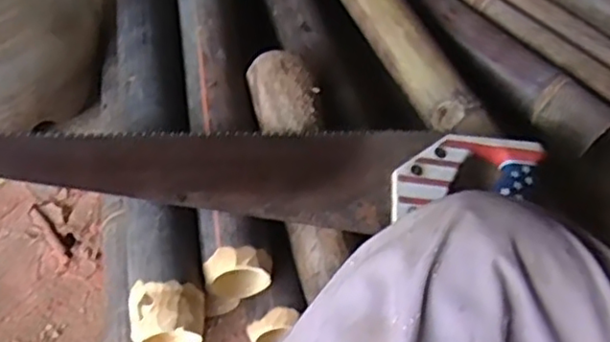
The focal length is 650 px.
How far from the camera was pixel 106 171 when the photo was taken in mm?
517

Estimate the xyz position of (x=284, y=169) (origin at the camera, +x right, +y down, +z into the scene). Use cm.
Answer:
(-1.8, -0.2, 55.8)

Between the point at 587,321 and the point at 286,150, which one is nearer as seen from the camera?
the point at 587,321

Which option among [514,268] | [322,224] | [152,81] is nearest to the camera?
[514,268]

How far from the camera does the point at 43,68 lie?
0.64 meters

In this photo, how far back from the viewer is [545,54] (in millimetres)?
731

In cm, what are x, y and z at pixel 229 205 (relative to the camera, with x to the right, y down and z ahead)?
(-6.2, 2.9, 53.4)

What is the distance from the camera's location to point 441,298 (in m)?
0.37

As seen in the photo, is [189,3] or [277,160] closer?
[277,160]

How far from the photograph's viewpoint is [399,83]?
70.0cm

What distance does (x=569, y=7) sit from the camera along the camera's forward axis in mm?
768

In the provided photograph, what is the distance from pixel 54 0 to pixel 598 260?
1.733 ft

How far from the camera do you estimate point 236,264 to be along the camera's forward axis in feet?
1.68

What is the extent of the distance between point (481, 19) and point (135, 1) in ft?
1.25

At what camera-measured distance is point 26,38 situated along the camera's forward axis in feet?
2.00

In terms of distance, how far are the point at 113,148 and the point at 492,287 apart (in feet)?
1.07

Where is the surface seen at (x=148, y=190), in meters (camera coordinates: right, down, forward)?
(-0.128, 0.016, 0.522)

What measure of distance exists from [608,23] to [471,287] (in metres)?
0.50

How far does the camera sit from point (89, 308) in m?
0.60

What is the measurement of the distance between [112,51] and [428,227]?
0.45 meters

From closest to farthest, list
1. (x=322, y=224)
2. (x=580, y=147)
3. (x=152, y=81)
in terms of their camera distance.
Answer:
(x=322, y=224) → (x=152, y=81) → (x=580, y=147)

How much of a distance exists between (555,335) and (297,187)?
25.5cm

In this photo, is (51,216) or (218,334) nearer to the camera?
(218,334)
